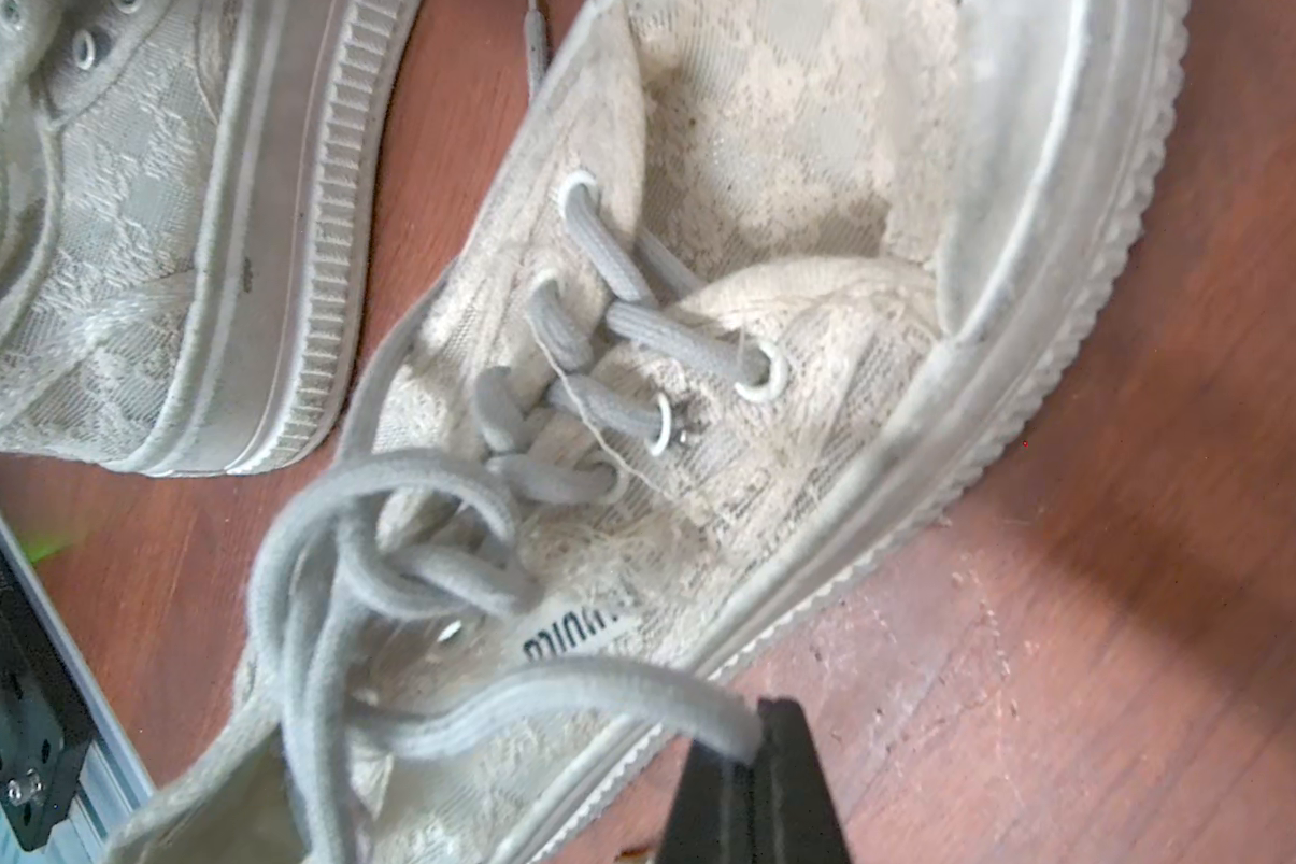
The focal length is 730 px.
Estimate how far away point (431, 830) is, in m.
0.125
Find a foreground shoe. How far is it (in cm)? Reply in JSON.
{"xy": [762, 307], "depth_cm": 10.1}
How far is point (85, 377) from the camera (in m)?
0.175
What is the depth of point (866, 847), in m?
0.147
